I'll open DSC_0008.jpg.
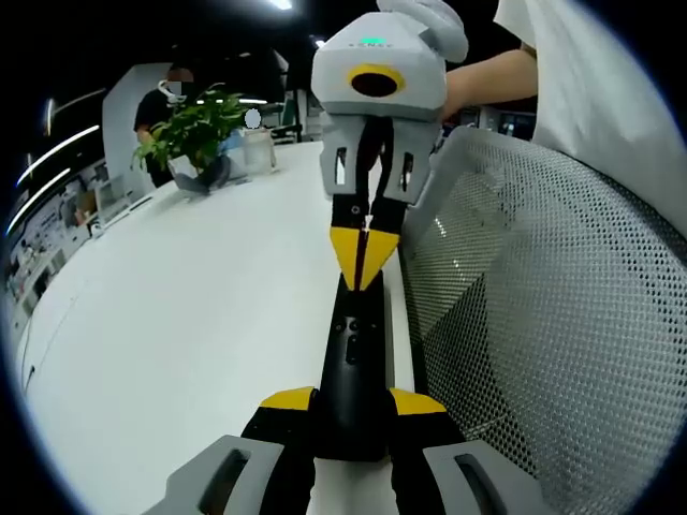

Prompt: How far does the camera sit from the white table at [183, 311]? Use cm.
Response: 17.5 centimeters

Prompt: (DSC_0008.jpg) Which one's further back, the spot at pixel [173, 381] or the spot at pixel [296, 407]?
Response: The spot at pixel [173, 381]

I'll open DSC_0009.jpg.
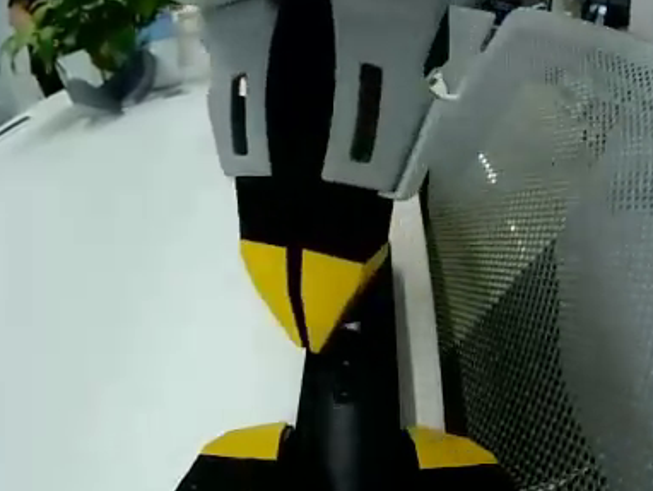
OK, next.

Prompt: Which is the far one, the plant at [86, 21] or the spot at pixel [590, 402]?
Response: The plant at [86, 21]

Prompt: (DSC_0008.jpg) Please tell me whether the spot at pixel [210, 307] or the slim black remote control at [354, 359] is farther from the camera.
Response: The spot at pixel [210, 307]

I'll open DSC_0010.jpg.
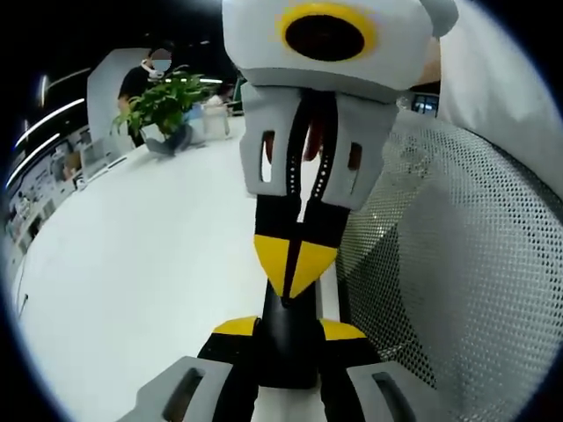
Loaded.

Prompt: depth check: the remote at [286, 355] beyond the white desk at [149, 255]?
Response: No

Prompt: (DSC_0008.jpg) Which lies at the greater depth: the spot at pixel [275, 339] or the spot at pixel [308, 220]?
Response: The spot at pixel [308, 220]

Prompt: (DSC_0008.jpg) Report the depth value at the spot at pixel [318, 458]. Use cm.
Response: 9.4 centimeters

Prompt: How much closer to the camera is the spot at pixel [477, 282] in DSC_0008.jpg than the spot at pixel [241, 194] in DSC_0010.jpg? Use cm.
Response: 10.1 centimeters

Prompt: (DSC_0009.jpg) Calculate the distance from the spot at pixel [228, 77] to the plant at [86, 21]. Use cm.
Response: 59.6 centimeters

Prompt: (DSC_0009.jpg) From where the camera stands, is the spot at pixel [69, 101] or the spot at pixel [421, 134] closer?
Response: The spot at pixel [421, 134]

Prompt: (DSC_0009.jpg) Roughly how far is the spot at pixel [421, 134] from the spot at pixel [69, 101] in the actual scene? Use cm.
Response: 99.1 centimeters

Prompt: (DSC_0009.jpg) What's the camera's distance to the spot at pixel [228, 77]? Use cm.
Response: 11.0 centimeters

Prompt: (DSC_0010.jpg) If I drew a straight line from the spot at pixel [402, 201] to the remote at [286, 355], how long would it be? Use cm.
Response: 17.5 centimeters

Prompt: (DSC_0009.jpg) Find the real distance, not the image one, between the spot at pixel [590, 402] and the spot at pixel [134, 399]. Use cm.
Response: 20.7 centimeters

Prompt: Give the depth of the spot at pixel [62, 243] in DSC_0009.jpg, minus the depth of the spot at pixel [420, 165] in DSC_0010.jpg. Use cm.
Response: 8.2 centimeters

